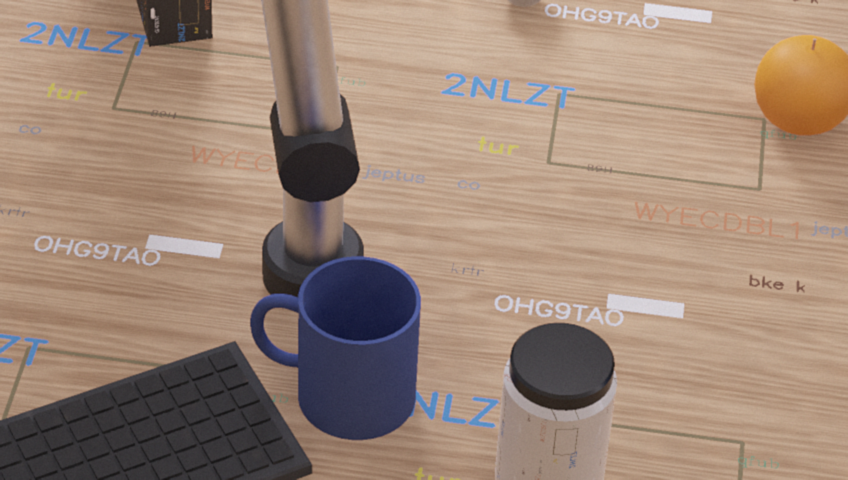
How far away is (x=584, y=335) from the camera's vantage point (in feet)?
5.462

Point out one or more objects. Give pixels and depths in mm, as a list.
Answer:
- mug (347, 370): 1709 mm

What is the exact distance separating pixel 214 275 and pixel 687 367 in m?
0.359

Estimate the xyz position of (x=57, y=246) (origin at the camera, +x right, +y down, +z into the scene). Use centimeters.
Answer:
(-27.7, 0.5, 188.6)

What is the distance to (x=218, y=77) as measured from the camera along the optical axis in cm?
203.2

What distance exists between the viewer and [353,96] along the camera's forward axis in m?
2.022

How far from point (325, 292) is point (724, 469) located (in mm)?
307

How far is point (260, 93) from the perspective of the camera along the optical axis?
202.0 centimetres

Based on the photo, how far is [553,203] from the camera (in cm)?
194.1

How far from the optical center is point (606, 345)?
1.659 meters

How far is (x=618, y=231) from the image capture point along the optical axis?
75.65 inches

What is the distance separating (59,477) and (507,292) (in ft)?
1.228

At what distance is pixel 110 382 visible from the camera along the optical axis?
1789mm

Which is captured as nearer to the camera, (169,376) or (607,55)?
(169,376)

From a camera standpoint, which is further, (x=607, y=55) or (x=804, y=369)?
(x=607, y=55)

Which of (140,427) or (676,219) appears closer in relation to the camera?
(140,427)

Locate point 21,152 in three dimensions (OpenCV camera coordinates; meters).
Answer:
(-0.316, -0.069, 1.959)

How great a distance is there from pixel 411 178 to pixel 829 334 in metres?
0.348
